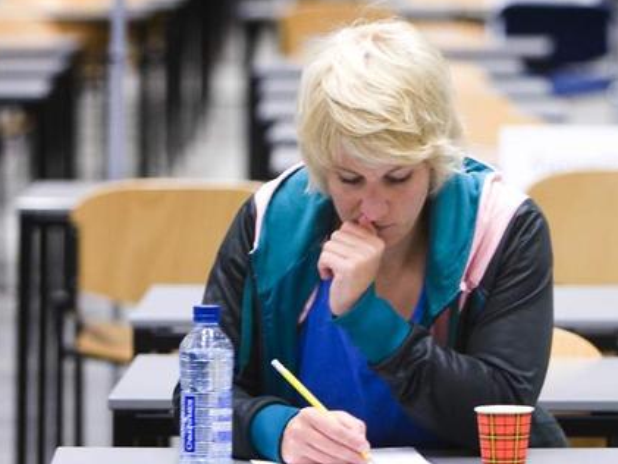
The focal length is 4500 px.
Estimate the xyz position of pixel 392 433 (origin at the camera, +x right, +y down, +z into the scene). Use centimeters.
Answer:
(10, 25, 556)

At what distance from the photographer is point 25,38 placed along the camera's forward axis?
16710mm

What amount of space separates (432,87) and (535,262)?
1.43ft

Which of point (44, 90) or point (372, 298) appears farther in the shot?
point (44, 90)

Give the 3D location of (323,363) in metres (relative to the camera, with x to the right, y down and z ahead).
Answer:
(0.02, 0.16, 5.59)

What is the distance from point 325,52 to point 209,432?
0.50m

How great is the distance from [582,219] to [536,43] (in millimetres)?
7640

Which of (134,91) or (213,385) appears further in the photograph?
(134,91)

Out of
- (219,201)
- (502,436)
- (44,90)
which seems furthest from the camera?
(44,90)

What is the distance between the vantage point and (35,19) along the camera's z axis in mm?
18819

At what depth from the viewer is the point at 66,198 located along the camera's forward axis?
9903 millimetres

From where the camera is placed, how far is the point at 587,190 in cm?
912

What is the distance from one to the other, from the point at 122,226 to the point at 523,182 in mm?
885

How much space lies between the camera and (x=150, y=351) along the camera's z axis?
7.57 m

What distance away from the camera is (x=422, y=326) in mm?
5525

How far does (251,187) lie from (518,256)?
12.0ft

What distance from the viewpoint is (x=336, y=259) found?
5302 mm

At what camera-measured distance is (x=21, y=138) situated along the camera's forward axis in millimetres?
20708

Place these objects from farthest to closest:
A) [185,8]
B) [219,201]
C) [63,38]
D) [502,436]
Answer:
[185,8] > [63,38] > [219,201] > [502,436]

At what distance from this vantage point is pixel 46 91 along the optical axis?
45.9ft

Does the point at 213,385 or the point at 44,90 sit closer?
the point at 213,385

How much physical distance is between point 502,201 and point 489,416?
24.8 inches

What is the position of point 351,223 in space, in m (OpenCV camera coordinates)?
(0.05, -0.01, 5.34)
